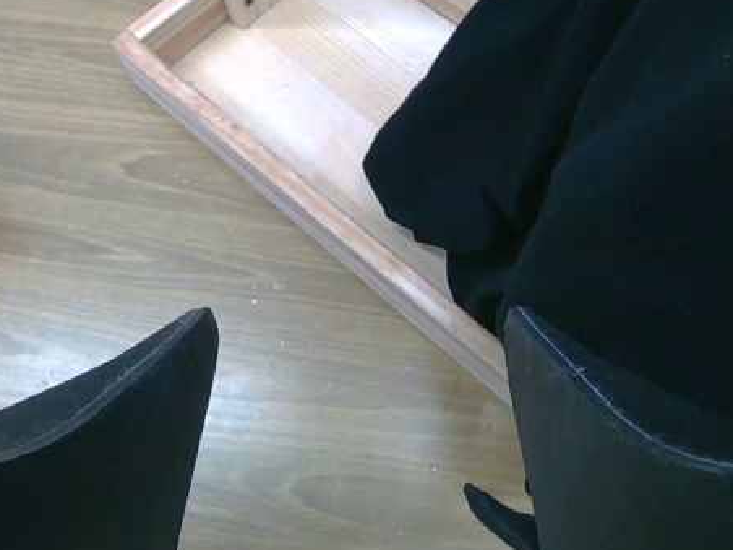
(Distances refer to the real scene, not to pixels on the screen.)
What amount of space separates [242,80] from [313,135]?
0.079 metres

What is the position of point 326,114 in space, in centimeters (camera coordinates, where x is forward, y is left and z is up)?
(50.7, 3.2, 12.9)

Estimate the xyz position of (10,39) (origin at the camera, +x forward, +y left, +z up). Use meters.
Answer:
(0.540, 0.306, 0.202)

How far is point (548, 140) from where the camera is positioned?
0.302m

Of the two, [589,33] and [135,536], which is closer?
[135,536]

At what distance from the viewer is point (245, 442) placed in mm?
435

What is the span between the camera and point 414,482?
0.425 metres

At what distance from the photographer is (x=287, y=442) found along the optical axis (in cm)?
43.4

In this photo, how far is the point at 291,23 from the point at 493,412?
357mm

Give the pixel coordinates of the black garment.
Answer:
(639,140)

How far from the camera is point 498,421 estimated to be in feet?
1.431

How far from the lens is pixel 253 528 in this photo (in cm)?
41.8

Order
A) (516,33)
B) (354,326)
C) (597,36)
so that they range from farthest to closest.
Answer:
(354,326), (516,33), (597,36)

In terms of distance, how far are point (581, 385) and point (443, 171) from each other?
1.065 ft

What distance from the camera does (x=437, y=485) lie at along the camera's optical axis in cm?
42.4

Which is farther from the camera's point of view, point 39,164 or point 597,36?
point 39,164

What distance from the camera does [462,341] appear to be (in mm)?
406
